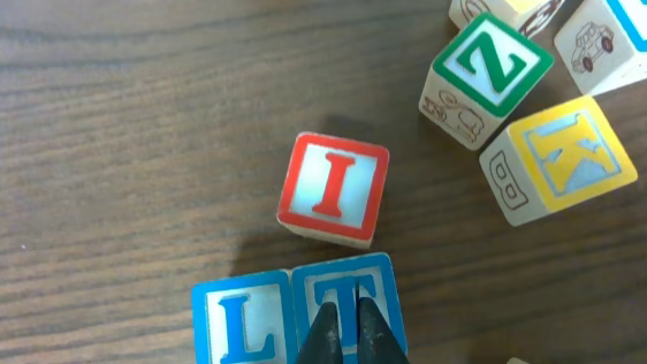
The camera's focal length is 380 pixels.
1. Leave the leftmost of the two items and take the other. Which one gets taken, the pale yellow-faced cube seen at x=555, y=161 or the blue-printed wooden cube seen at x=245, y=342?
the pale yellow-faced cube
2. Looking through the wrist camera, on which side of the gripper would you find the pale yellow-faced cube seen at x=555, y=161: left or right?
right
3. Is the green-lettered stray cube seen at x=492, y=63 more or less of a hazard to an arm working on the left side of the view than to one on the right?
less
4. Suppose the image is mirrored top-to-bottom; is the red-lettered cube seen at x=337, y=169 then positioned lower in it than the green-lettered stray cube seen at x=492, y=63?
no
5. Which direction, left or right in the image, do you nudge the green-lettered stray cube seen at x=492, y=63 to move it farther from the red-lettered cube seen at x=337, y=169?
right
